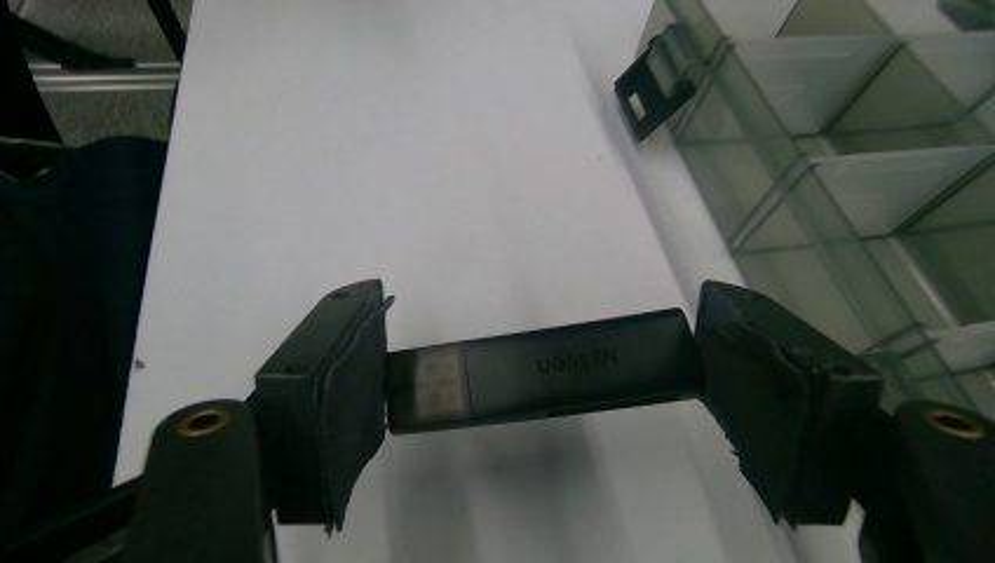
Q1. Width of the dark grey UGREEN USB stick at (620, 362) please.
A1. about 1.4 centimetres

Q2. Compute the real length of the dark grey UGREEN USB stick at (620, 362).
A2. about 5.2 centimetres

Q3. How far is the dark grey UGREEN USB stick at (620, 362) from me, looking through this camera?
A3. about 8.5 centimetres

